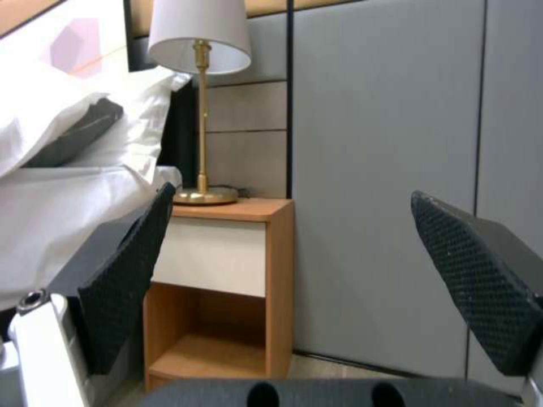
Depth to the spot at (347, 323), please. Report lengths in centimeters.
roughly 88.1 centimeters
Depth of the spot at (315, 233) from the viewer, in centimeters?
roughly 90.9 centimeters
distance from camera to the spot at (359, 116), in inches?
roughly 33.6 inches
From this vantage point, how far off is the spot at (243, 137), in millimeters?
roughly 980 millimeters
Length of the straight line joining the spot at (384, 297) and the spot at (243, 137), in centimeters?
roughly 60.9 centimeters
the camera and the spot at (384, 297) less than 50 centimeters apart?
no
